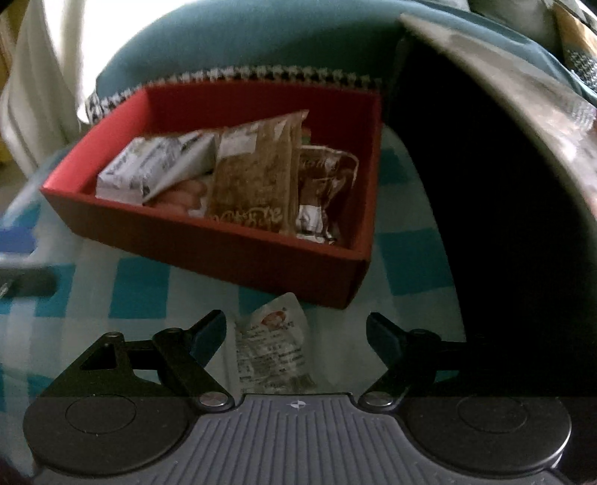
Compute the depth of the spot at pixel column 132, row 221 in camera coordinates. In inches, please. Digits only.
6.4
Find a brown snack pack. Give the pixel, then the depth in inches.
column 258, row 175, 7.8 inches
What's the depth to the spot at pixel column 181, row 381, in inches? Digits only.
2.4
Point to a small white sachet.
column 272, row 351
